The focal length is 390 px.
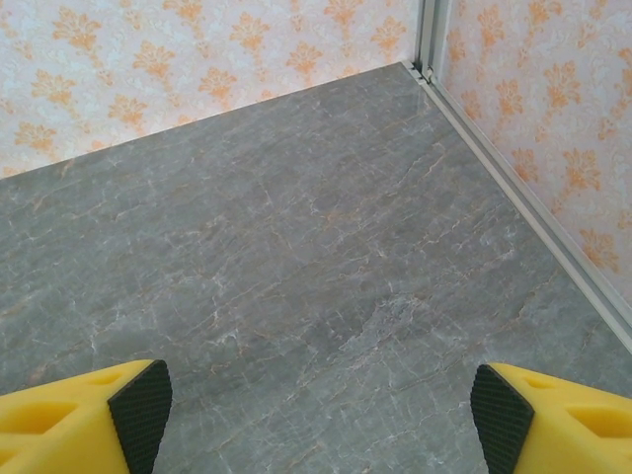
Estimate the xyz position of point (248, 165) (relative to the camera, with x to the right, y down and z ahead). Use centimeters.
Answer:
(-10.1, -9.6, 54.3)

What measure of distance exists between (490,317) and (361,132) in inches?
12.02

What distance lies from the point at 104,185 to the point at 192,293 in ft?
0.813

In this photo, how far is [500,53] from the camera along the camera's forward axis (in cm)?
50.3

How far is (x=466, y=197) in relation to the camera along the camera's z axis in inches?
18.41

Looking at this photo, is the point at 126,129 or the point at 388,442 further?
the point at 126,129

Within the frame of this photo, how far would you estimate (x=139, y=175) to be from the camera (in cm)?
55.9

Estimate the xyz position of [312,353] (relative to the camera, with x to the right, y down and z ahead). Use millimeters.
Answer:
(-7, 118, 383)

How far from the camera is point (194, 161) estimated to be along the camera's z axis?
1.836ft

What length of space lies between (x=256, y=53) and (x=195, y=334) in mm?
418

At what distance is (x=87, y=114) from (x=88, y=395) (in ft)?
2.038

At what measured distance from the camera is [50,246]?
501 mm

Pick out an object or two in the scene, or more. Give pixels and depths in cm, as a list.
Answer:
- aluminium post (430, 39): 62.3 cm
- patterned walls (197, 49): 55.2 cm

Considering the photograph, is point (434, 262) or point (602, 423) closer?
point (602, 423)

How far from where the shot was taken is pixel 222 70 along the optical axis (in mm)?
584

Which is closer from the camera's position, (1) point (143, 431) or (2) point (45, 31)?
(1) point (143, 431)

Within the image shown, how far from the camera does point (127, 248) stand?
48.5 cm

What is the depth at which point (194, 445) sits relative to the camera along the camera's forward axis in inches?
13.68
